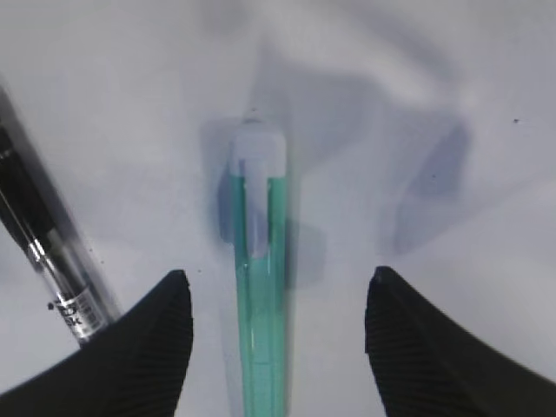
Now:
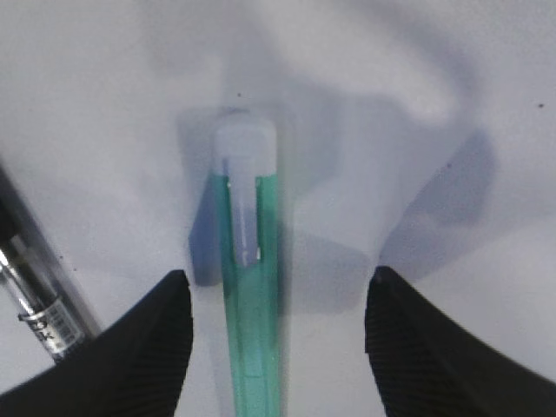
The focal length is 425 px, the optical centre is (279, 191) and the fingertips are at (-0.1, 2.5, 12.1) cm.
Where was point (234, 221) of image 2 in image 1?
[248, 217]
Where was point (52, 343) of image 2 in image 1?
[79, 328]
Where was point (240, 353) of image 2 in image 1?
[249, 339]
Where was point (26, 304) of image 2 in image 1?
[58, 292]
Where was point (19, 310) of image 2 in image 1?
[52, 297]
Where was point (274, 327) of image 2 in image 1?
[280, 315]
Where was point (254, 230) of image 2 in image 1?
[265, 227]
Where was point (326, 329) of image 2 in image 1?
[328, 318]
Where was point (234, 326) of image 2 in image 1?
[245, 314]
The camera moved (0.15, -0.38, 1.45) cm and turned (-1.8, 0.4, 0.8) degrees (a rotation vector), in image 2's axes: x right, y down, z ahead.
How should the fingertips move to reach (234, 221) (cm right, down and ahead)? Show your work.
Match in image 1: (248, 217)
Lens distortion: small
Without the rotation = (248, 217) rotated by (1.8, -0.4, -0.8) degrees = (245, 204)
Parallax in y = 204 - 221 = -17 px
Pixels from centre = 204 - 191 = 13 px
Depth = (focal length * move down - pixels from centre * move ahead) / parallax = (425 * (-0.38) - 13 * 1.45) / (-17) = (-161.5 - 18.85) / (-17) = -180.35 / (-17) = 10.6 cm
Right of the camera = (x - centre x) * depth / focal length = (234 - 279) * 10.6 / 425 = -1.1 cm
Down from the camera = (y - centre y) * depth / focal length = (221 - 191) * 10.6 / 425 = 0.7 cm
From the fingertips = (right, down, depth) - fingertips = (-1.1, 0.7, 10.6) - (-0.1, 2.5, 12.1) = (-1.0, -1.8, -1.5) cm
Would the fingertips close on that exact spot? no
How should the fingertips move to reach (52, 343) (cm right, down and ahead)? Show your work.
Match in image 1: (79, 328)
Lens distortion: small
Without the rotation = (79, 328) rotated by (1.8, -0.4, -0.8) degrees = (79, 317)
Parallax in x = 79 - 52 = 27 px
Pixels from centre = 79 - 279 = -200 px
Depth = (focal length * move right - pixels from centre * move ahead) / parallax = (425 * 0.15 - (-200) * 1.45) / 27 = (63.75 - (-290)) / 27 = 353.75 / 27 = 13.1 cm
Right of the camera = (x - centre x) * depth / focal length = (52 - 279) * 13.1 / 425 = -7.0 cm
Down from the camera = (y - centre y) * depth / focal length = (343 - 191) * 13.1 / 425 = 4.7 cm
From the fingertips = (right, down, depth) - fingertips = (-7.0, 4.7, 13.1) - (-0.1, 2.5, 12.1) = (-6.9, 2.2, 1.0) cm
Would the fingertips close on that exact spot? no
